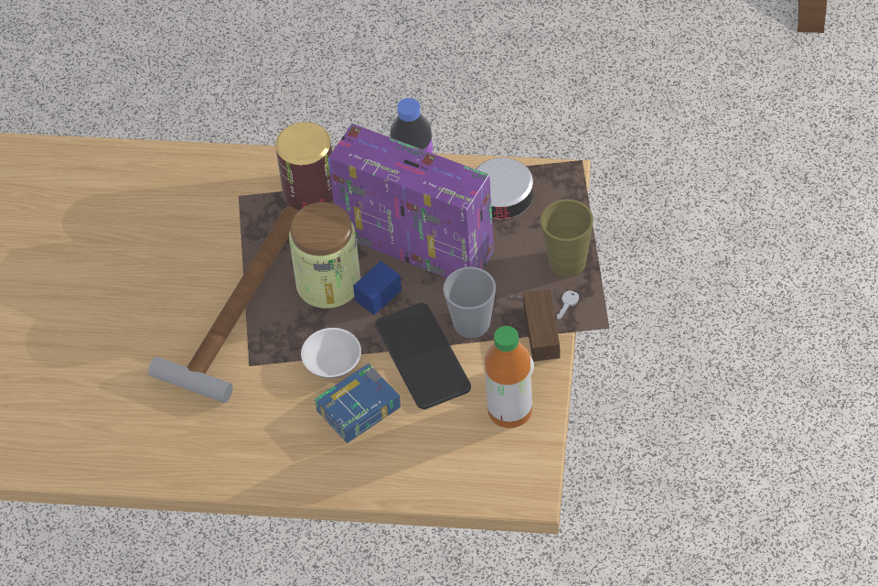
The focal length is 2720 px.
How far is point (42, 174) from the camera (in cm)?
375.8
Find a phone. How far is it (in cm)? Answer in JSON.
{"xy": [422, 355], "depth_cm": 353.3}
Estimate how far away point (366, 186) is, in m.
3.54
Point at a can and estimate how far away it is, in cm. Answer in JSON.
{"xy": [508, 187], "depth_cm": 365.8}
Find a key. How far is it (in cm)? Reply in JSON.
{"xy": [568, 302], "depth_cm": 357.8}
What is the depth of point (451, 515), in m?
3.40
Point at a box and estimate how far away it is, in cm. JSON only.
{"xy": [358, 403], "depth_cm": 346.8}
